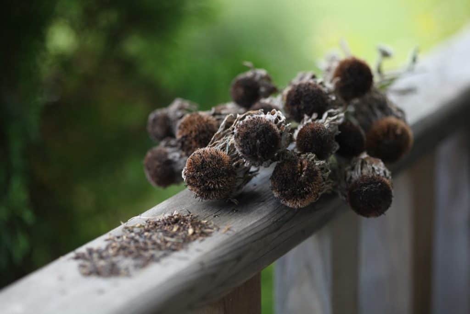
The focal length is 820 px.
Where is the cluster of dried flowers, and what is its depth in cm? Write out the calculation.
Position in the image: (288, 136)
Edges: (145, 155), (409, 127)
Span in the image = √((409 − 145)² + (155 − 127)²) = 265 px
Physical span ≈ 13.2 cm
Distance from the camera = focal length × physical span ÷ span in the image = 820 × 13.2 ÷ 265 = 40.8 cm
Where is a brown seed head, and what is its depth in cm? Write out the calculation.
Position in the image: (297, 181)
Edges: (271, 180), (324, 184)
Span in the image = √((324 − 271)² + (184 − 180)²) = 53 px
Physical span ≈ 2.4 cm
Distance from the camera = focal length × physical span ÷ span in the image = 820 × 2.4 ÷ 53 = 37.1 cm
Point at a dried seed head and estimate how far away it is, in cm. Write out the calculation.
Position in the image: (368, 186)
Edges: (363, 155), (374, 216)
Span in the image = √((374 − 363)² + (216 − 155)²) = 62 px
Physical span ≈ 3.0 cm
Distance from the camera = focal length × physical span ÷ span in the image = 820 × 3.0 ÷ 62 = 39.7 cm
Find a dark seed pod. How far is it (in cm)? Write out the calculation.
Position in the image: (218, 166)
Edges: (204, 199), (236, 119)
Span in the image = √((236 − 204)² + (199 − 119)²) = 86 px
Physical span ≈ 3.9 cm
Distance from the camera = focal length × physical span ÷ span in the image = 820 × 3.9 ÷ 86 = 37.2 cm
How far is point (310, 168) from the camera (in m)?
0.37
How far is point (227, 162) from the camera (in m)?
0.37
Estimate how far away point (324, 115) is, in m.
0.40
